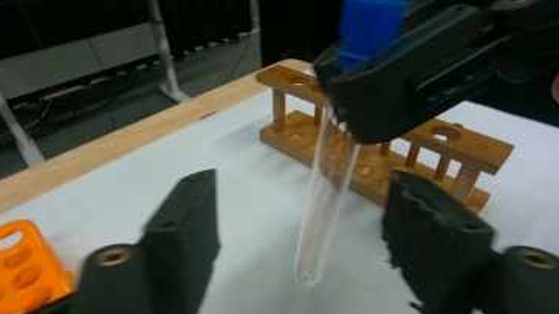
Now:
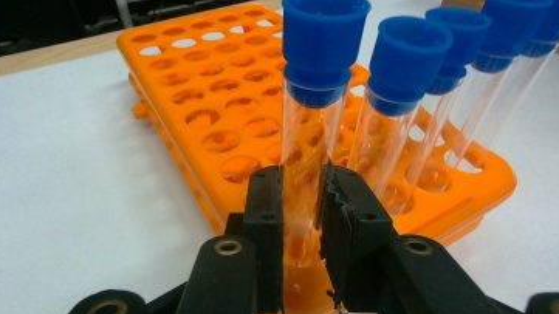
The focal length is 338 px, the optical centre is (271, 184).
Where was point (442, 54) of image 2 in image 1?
moved
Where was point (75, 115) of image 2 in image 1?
out of view
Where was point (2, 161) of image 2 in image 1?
out of view
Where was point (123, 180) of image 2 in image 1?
out of view
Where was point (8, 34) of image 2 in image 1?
out of view
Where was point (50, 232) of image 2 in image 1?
out of view
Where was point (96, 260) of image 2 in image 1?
out of view
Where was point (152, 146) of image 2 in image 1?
out of view
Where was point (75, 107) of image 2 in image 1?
out of view
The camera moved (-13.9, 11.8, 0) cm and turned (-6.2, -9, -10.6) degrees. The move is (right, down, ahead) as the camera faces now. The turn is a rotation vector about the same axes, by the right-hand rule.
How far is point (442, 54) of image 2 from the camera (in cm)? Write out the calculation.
Match in image 1: it moved, so can't triangulate
Estimated depth ≈ 7.2 cm
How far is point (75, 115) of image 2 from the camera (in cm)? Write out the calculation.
Match in image 1: out of view, so can't triangulate
Estimated depth ≈ 26.1 cm
